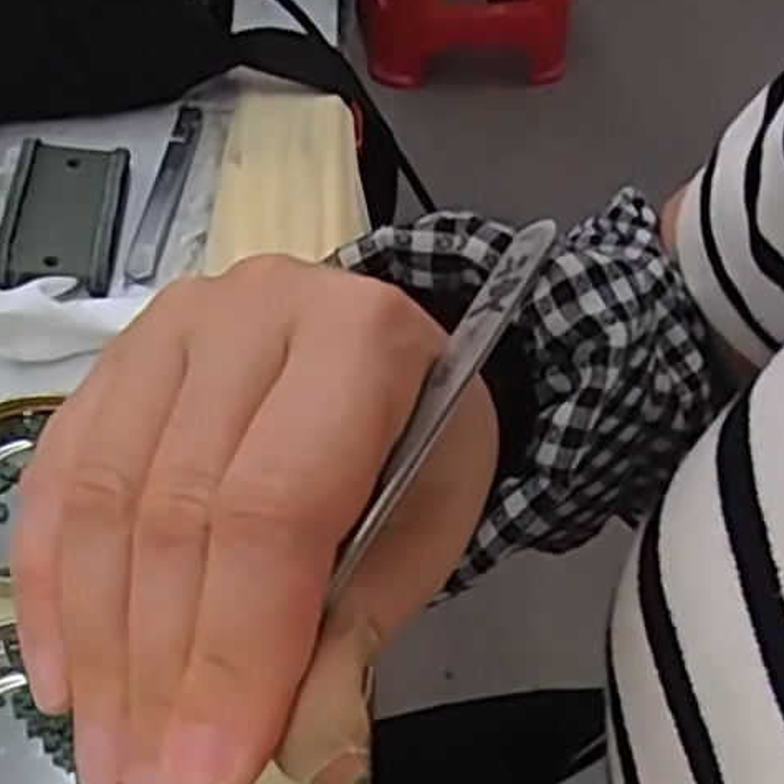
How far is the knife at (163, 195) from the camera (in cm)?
46.6
